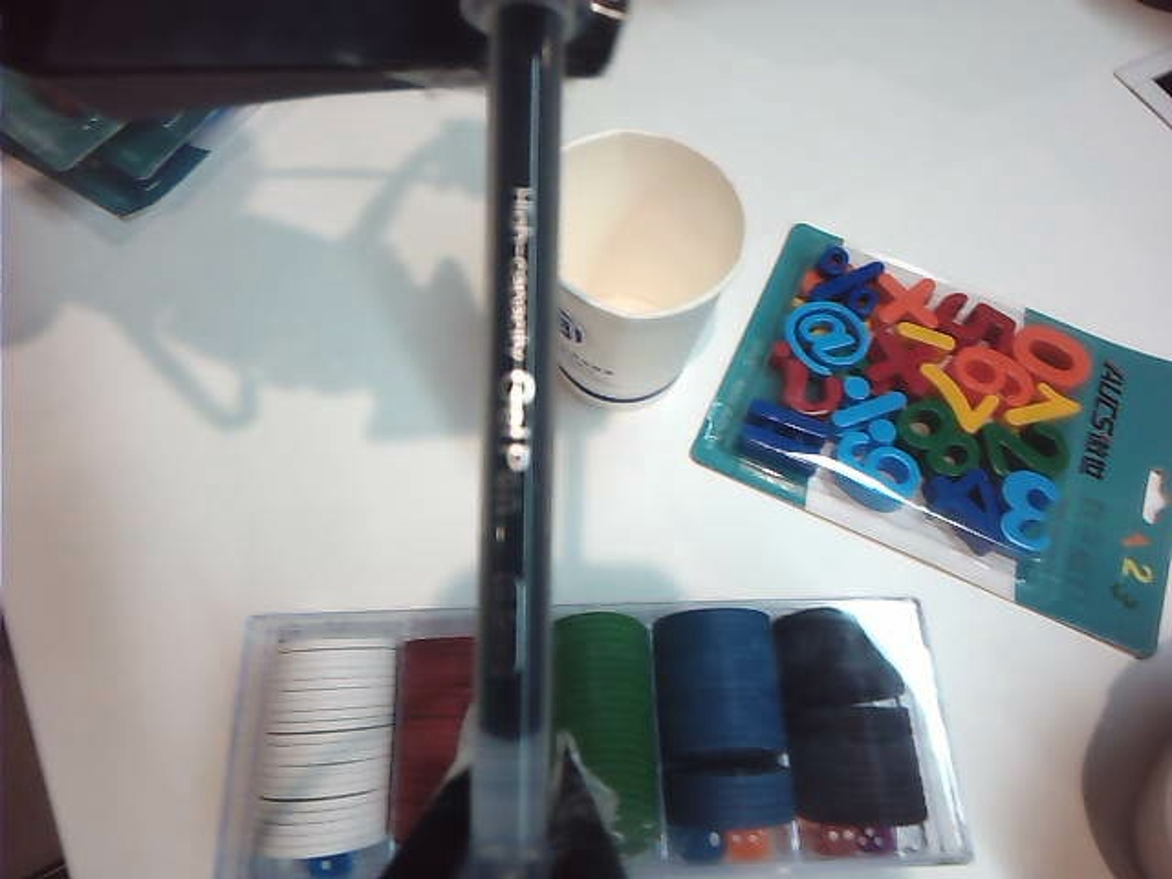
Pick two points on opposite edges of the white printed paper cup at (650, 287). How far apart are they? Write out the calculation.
Real span ≈ 9.2 cm
Edges: (648, 397), (655, 135)
Apparent span = √((655 − 648)² + (397 − 135)²) = 262 px
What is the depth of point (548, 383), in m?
0.084
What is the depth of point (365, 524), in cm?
30.7
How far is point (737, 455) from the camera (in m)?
0.323
